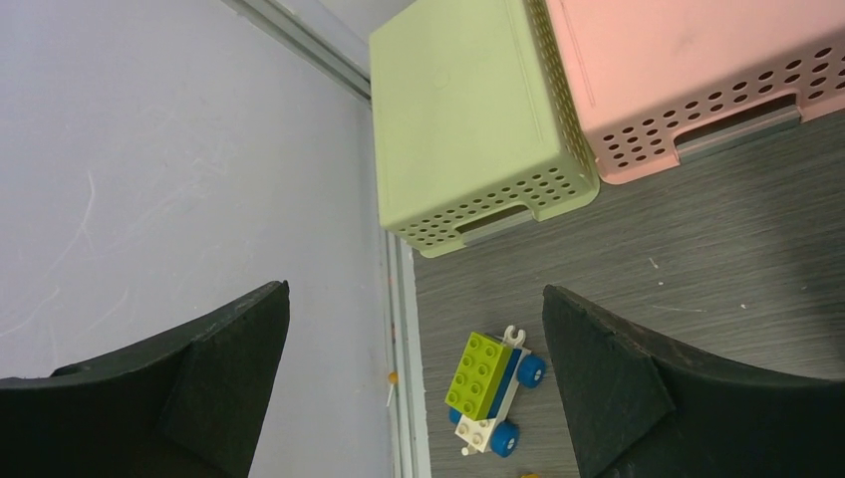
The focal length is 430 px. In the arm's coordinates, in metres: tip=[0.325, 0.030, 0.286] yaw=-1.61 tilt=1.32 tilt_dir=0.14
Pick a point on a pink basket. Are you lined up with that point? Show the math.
Pink basket: at (676, 62)
Where the gripper would land if lowered straight down: (613, 364)
Offset right in the image ≈ 0.097 m
Offset up in the image ≈ 0.191 m
Image right, in the arm's axes = (cos(yaw), sin(yaw)) = (cos(-1.61), sin(-1.61)) = (-0.039, -0.999)
Image up, in the arm's axes = (-sin(yaw), cos(yaw)) = (0.999, -0.039)
Move = offset right * image right + offset up * image up = 0.097 * (-0.039, -0.999) + 0.191 * (0.999, -0.039) = (0.187, -0.104) m
New position = tip + move = (0.325, 0.030) + (0.187, -0.104) = (0.512, -0.074) m
Distance to move = sqrt(0.187^2 + (-0.104)^2) = 0.214 m
Lined up (within 0.02 m)? 0.214 >= 0.02, so no
